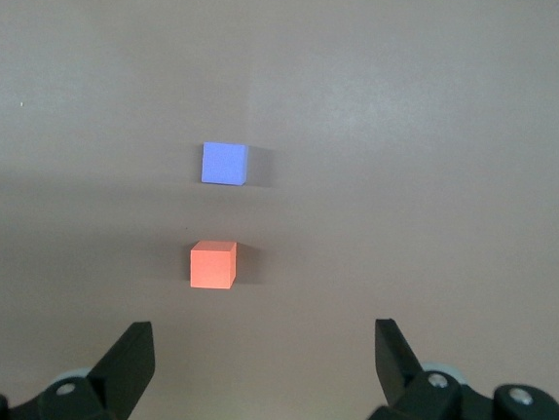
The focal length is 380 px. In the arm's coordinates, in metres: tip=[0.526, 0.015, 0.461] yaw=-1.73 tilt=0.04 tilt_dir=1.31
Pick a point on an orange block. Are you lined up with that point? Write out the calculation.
Orange block: pixel (212, 258)
Where the gripper would land: (290, 194)
Error right in the picture ≈ -0.120 m
Error up in the picture ≈ -0.092 m
Picture right, in the arm's axes = (cos(yaw), sin(yaw)) = (cos(-1.73), sin(-1.73)) = (-0.159, -0.987)
Picture up, in the arm's axes = (-sin(yaw), cos(yaw)) = (0.987, -0.159)
Move = error right × picture right + error up × picture up = -0.120 × (-0.159, -0.987) + (-0.092) × (0.987, -0.159) = (-0.072, 0.133) m
New position = tip + move = (0.526, 0.015) + (-0.072, 0.133) = (0.454, 0.148) m
Distance to move = √((-0.072)² + 0.133²) = 0.151 m
Lined up (within 0.02 m)? 0.151 ≥ 0.02, so no
